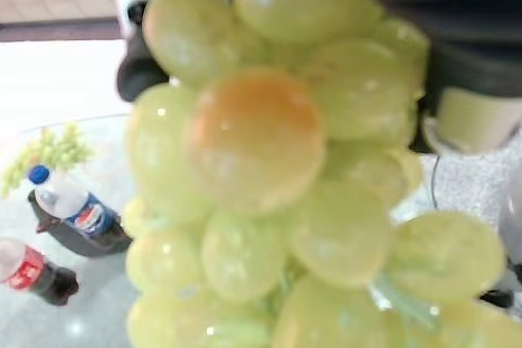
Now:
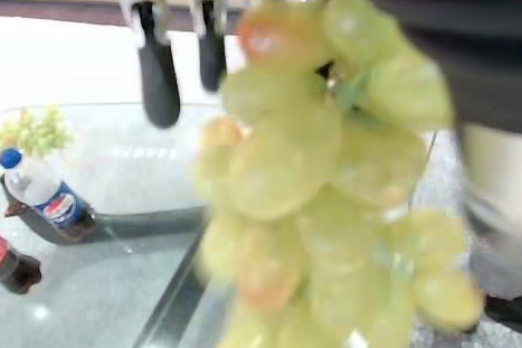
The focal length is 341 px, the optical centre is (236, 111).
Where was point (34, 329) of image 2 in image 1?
[74, 340]
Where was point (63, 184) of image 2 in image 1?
[90, 195]
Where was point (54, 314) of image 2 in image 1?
[93, 324]
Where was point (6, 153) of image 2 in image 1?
[34, 170]
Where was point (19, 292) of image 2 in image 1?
[58, 304]
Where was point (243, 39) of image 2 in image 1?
moved
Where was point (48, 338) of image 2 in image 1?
[91, 345]
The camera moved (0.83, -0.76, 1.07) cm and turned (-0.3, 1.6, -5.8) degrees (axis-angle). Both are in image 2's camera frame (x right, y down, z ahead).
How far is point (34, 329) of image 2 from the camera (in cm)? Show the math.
In image 1: (74, 340)
Lens distortion: small
With the camera's turn undone = (74, 340) rotated by (0.3, -1.6, 5.8) degrees = (40, 323)
Shift in x = 40 − 34 = 6 px, too small to triangulate
Depth by eye ≈ 54.5 cm
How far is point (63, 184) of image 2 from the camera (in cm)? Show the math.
In image 1: (90, 195)
Lens distortion: small
With the camera's turn undone = (90, 195) rotated by (0.3, -1.6, 5.8) degrees = (71, 178)
Shift in x = 71 − 63 = 8 px, too small to triangulate
Depth by eye ≈ 61.7 cm
